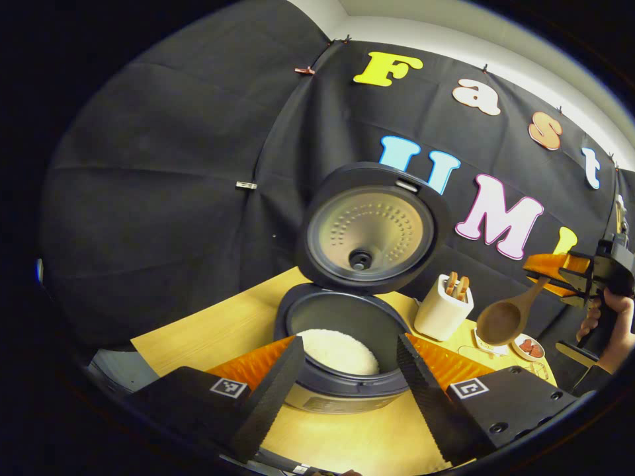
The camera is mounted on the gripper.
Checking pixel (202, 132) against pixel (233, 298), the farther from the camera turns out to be pixel (202, 132).
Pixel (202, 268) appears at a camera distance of 84.2 centimetres.
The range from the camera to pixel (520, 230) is 56.7 centimetres.
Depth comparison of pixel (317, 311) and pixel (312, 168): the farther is pixel (312, 168).
